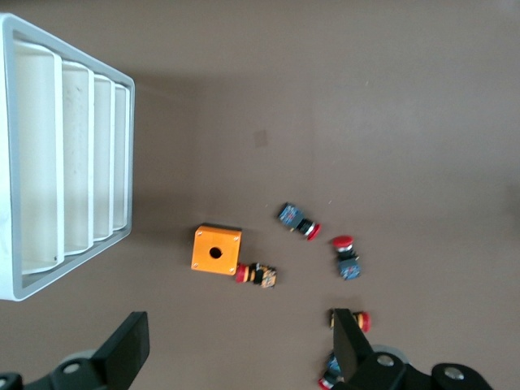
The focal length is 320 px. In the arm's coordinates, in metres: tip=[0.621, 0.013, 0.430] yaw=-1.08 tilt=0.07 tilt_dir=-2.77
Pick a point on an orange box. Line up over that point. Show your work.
Orange box: at (216, 250)
Where the gripper would land: (259, 194)
Offset right in the picture ≈ -0.077 m
Offset up in the picture ≈ -0.091 m
Picture right, in the arm's axes = (cos(yaw), sin(yaw)) = (cos(-1.08), sin(-1.08)) = (0.471, -0.882)
Picture up, in the arm's axes = (-sin(yaw), cos(yaw)) = (0.882, 0.471)
Move = offset right * picture right + offset up * picture up = -0.077 * (0.471, -0.882) + (-0.091) * (0.882, 0.471) = (-0.117, 0.025) m
New position = tip + move = (0.621, 0.013) + (-0.117, 0.025) = (0.504, 0.038) m
Length of the move = sqrt((-0.117)^2 + 0.025^2) = 0.120 m
Lined up before moving (within 0.02 m)? 0.120 >= 0.02, so no
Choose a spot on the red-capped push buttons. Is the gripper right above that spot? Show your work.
Red-capped push buttons: at (298, 221)
Where the gripper would land: (259, 194)
Offset right in the picture ≈ 0.071 m
Offset up in the picture ≈ -0.048 m
Picture right, in the arm's axes = (cos(yaw), sin(yaw)) = (cos(-1.08), sin(-1.08)) = (0.471, -0.882)
Picture up, in the arm's axes = (-sin(yaw), cos(yaw)) = (0.882, 0.471)
Move = offset right * picture right + offset up * picture up = 0.071 * (0.471, -0.882) + (-0.048) * (0.882, 0.471) = (-0.009, -0.085) m
New position = tip + move = (0.621, 0.013) + (-0.009, -0.085) = (0.612, -0.072) m
Length of the move = sqrt((-0.009)^2 + (-0.085)^2) = 0.085 m
Lined up (within 0.02 m)? 0.085 >= 0.02, so no
